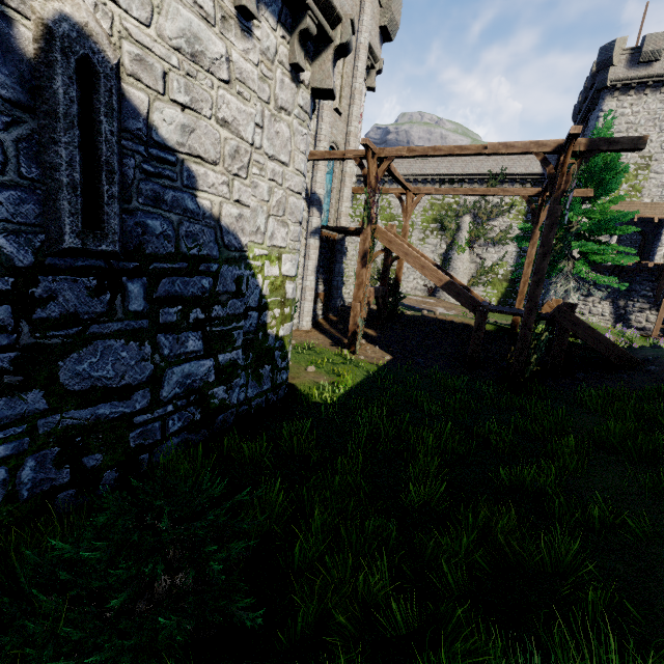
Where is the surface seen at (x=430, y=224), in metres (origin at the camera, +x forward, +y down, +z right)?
(38.34, -12.40, 11.32)

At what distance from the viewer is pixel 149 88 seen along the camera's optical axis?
4.22m

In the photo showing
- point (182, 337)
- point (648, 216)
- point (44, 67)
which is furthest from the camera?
point (648, 216)

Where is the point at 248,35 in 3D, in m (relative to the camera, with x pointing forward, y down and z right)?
(5.45, -4.86, -1.37)

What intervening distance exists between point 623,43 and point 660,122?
23.3ft

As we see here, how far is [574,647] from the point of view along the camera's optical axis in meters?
2.88

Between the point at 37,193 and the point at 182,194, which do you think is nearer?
the point at 37,193

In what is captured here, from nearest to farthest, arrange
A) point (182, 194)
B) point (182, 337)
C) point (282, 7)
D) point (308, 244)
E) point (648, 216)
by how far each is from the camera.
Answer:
point (182, 194)
point (182, 337)
point (282, 7)
point (308, 244)
point (648, 216)

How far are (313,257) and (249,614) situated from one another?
14.0 meters

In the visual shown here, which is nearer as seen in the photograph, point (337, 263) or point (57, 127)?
point (57, 127)

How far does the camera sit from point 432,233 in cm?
3838

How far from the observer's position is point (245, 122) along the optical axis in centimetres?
574

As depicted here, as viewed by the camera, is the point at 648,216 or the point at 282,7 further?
the point at 648,216

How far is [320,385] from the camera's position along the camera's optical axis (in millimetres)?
9703

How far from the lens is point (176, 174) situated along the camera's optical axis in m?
4.78

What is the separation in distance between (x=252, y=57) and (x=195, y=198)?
273 centimetres

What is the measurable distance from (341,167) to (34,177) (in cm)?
1612

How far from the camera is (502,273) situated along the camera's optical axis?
3575 cm

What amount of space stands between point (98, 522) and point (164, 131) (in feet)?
15.7

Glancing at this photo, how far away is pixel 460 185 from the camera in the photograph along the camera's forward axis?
1435 inches

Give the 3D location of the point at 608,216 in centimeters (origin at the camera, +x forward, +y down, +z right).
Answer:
(1627, -567, 1355)

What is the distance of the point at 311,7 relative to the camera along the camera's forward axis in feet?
20.0

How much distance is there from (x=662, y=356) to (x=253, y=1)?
1510cm
